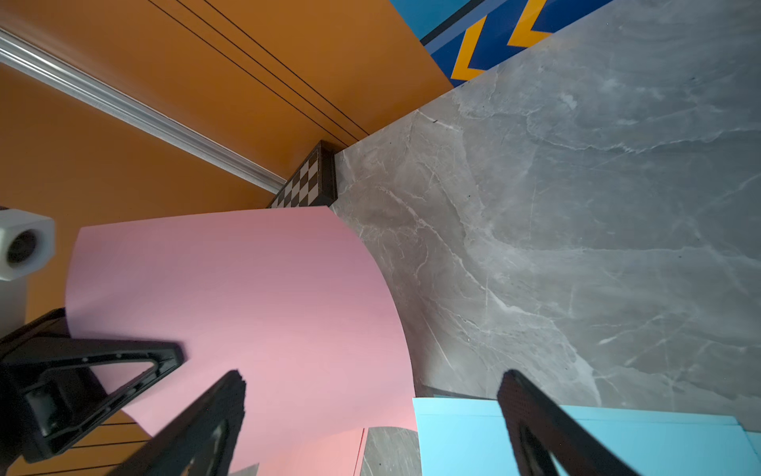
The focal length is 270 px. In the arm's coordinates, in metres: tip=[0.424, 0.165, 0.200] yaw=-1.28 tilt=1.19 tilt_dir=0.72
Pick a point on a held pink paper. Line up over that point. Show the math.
Held pink paper: pixel (246, 288)
Going straight down, the gripper lands at: (546, 398)
Error right in the picture ≈ -0.134 m
Error up in the picture ≈ 0.066 m
Picture right, in the arm's axes = (cos(yaw), sin(yaw)) = (cos(-1.28), sin(-1.28)) = (0.287, -0.958)
Picture up, in the arm's axes = (-sin(yaw), cos(yaw)) = (0.958, 0.287)
Move = error right * picture right + error up * picture up = -0.134 * (0.287, -0.958) + 0.066 * (0.958, 0.287) = (0.025, 0.147) m
Target = tip + move = (0.424, 0.165) + (0.025, 0.147) = (0.449, 0.312) m
Length of the move = sqrt(0.025^2 + 0.147^2) = 0.149 m
Already lined up (within 0.02 m)? 0.149 >= 0.02, so no
